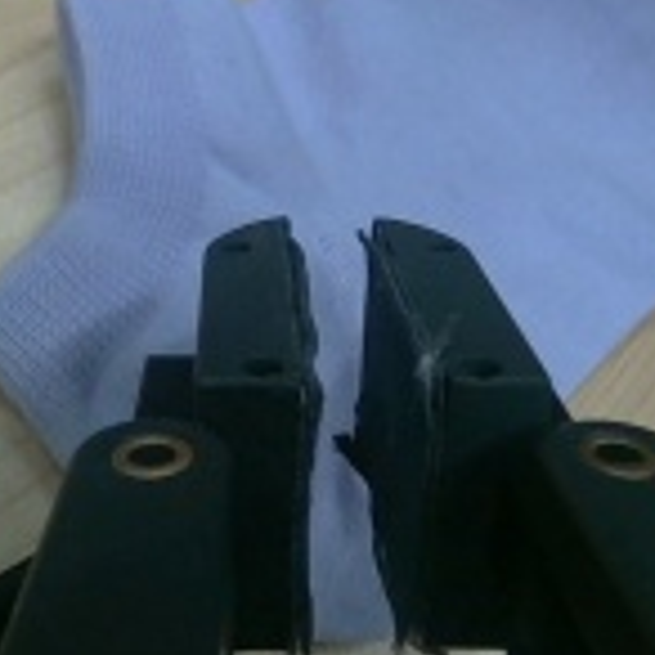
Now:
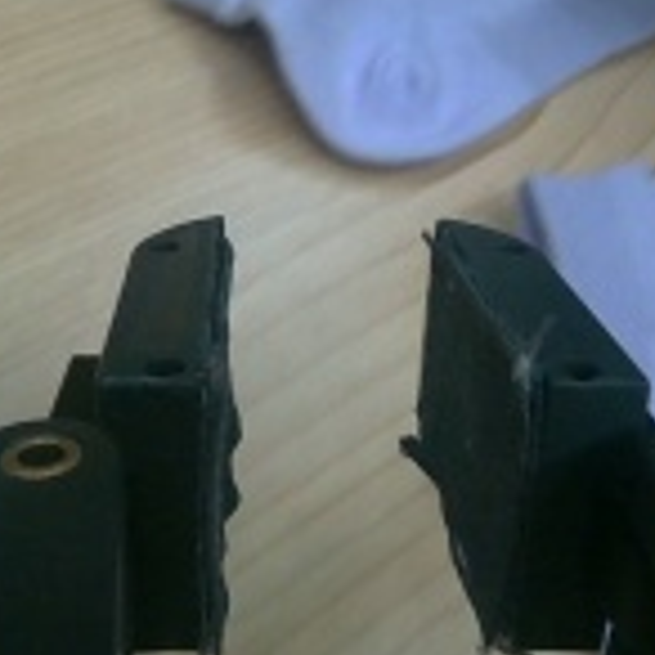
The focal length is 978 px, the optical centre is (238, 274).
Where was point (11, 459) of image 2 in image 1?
on the gripper
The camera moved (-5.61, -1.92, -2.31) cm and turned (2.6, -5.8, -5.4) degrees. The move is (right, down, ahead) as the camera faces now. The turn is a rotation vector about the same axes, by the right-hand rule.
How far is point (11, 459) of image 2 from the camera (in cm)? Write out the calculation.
Match in image 1: it moves with the camera, so can't triangulate
Depth by eye ≈ 7.1 cm
